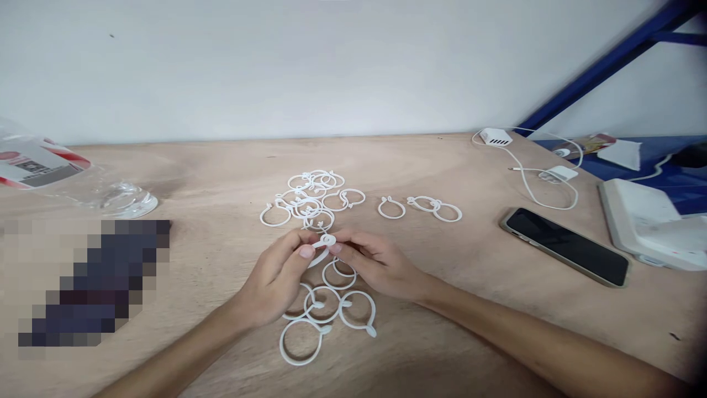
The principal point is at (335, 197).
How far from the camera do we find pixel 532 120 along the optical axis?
1.634 ft

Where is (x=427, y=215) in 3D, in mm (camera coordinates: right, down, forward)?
(159, 41, 294)

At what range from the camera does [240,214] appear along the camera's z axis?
0.930 feet

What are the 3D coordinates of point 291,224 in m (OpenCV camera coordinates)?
(-0.069, 0.056, 0.272)

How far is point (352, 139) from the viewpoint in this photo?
455 millimetres

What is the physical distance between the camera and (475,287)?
220mm

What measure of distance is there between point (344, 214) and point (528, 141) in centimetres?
62.4

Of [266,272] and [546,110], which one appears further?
[546,110]

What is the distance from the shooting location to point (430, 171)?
0.377m

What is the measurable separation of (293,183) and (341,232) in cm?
18.8

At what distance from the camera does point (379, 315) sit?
0.193 metres

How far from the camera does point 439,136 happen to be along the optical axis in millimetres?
488

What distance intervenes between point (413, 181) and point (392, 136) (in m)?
0.222

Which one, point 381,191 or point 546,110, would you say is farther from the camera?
point 546,110

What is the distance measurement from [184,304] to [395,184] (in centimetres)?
38.5

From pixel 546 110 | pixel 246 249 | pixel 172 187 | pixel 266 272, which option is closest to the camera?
pixel 266 272

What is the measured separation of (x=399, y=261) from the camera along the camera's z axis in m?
0.174

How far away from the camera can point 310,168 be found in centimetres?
36.6

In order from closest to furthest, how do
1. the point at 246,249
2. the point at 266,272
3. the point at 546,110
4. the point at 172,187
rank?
1. the point at 266,272
2. the point at 246,249
3. the point at 172,187
4. the point at 546,110

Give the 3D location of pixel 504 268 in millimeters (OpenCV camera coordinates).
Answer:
(237, 131, 239)

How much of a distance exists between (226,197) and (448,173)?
45.5 cm

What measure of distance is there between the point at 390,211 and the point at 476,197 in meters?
0.187
